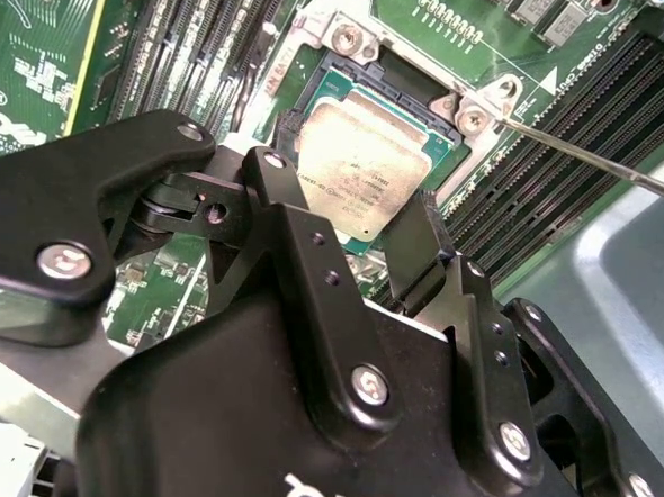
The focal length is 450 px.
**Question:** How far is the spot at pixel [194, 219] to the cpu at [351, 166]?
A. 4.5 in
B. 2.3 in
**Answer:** B. 2.3 in

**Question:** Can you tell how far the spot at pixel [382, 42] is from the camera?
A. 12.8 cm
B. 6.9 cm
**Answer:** A. 12.8 cm

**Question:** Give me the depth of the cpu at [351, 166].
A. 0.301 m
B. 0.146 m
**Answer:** B. 0.146 m

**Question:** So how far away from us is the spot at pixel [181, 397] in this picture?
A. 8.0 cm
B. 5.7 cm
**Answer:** B. 5.7 cm

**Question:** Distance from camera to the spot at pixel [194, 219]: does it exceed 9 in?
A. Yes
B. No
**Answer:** B. No

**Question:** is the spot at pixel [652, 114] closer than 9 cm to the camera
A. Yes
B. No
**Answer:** B. No

